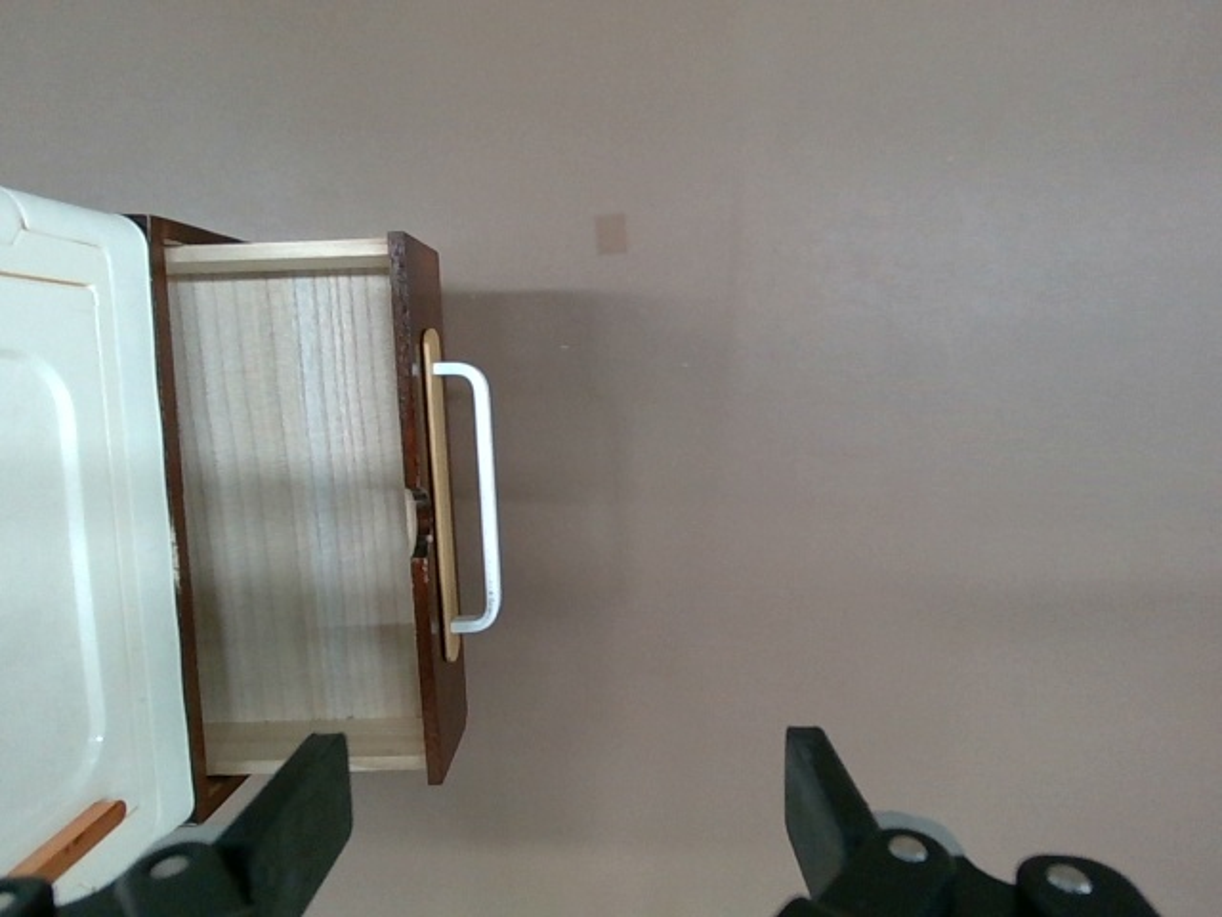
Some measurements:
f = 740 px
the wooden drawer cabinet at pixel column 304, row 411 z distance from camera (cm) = 45
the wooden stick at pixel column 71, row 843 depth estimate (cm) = 33
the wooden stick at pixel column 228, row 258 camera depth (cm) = 42
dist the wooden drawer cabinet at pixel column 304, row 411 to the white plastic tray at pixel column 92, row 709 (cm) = 19
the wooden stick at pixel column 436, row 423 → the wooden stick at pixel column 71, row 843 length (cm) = 26
